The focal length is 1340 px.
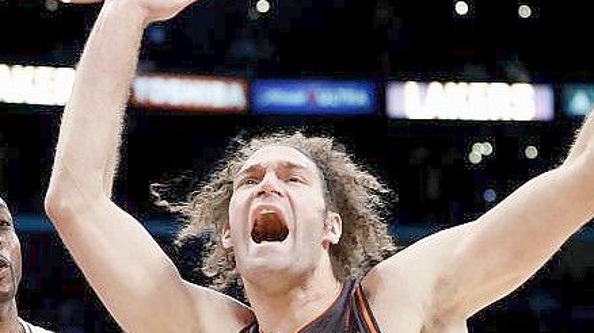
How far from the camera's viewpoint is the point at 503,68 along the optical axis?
16.4 metres

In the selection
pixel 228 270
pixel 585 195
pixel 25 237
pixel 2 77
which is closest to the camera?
pixel 585 195

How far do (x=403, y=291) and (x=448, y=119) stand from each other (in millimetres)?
13018

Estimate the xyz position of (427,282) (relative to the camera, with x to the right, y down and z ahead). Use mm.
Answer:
(307, 273, 3143)

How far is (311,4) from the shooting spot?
17.2 metres

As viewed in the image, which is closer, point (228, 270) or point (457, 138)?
point (228, 270)

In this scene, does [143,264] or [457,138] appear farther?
[457,138]

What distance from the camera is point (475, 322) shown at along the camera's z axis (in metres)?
16.2

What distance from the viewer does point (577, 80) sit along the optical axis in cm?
1638

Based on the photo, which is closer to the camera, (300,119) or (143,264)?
(143,264)

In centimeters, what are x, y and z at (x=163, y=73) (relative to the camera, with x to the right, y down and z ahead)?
(-157, -109, 1568)

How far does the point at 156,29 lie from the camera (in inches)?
637

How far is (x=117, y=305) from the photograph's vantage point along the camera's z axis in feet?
11.3

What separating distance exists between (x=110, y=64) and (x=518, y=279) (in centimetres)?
121

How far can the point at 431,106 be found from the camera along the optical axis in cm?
1599

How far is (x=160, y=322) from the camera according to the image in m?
3.42

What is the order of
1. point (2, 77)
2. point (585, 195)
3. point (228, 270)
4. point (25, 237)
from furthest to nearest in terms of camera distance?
1. point (25, 237)
2. point (2, 77)
3. point (228, 270)
4. point (585, 195)

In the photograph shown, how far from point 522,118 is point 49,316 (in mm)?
6030

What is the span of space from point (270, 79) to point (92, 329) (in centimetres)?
365

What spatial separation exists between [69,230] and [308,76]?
12.9 meters

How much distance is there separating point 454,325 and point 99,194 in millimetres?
978

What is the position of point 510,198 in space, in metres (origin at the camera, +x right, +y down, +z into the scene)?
(0.48, 0.07, 3.02)

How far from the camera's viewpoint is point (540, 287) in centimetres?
1682
